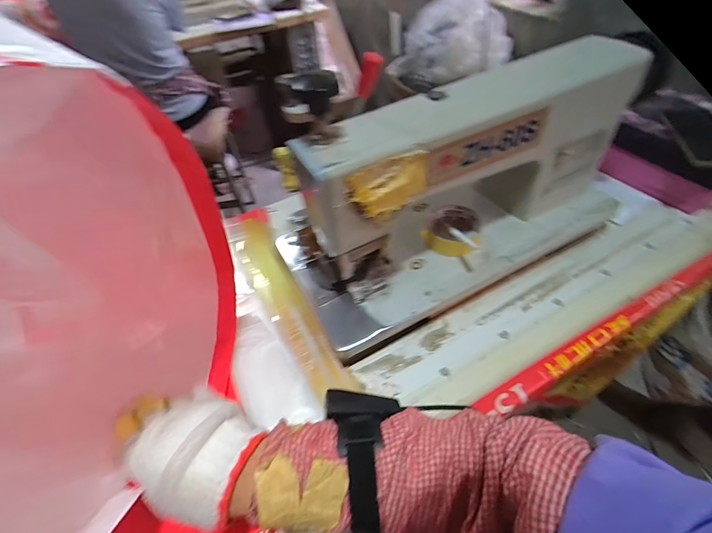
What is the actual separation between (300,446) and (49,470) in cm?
22.7

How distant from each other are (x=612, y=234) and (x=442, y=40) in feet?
3.155

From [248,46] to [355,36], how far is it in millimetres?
698

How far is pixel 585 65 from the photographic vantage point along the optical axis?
406mm

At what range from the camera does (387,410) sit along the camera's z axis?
31.5 centimetres

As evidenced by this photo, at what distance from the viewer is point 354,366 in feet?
1.516

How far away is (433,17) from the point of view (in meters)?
1.278

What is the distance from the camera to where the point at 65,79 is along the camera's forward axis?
0.620 feet

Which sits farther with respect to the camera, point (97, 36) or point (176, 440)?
point (97, 36)

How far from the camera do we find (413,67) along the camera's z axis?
135.6 centimetres

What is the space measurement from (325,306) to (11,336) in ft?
1.306

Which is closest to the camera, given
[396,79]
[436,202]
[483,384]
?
[483,384]

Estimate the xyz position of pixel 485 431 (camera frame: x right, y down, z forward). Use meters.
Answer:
(0.093, 0.118, 0.248)

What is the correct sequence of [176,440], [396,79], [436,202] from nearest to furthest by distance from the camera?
[176,440] → [436,202] → [396,79]

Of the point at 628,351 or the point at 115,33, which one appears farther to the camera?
the point at 115,33

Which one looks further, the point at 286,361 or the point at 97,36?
the point at 97,36

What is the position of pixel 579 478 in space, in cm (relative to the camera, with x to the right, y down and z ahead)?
(13.6, 12.9, 21.0)

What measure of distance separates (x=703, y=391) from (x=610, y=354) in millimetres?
263

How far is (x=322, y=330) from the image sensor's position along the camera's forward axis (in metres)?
0.456

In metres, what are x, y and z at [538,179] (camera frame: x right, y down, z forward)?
(0.259, -0.123, 0.491)

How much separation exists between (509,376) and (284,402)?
0.276 meters

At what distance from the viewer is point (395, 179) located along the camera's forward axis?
0.347 metres

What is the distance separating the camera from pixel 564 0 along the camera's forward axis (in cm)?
115.1
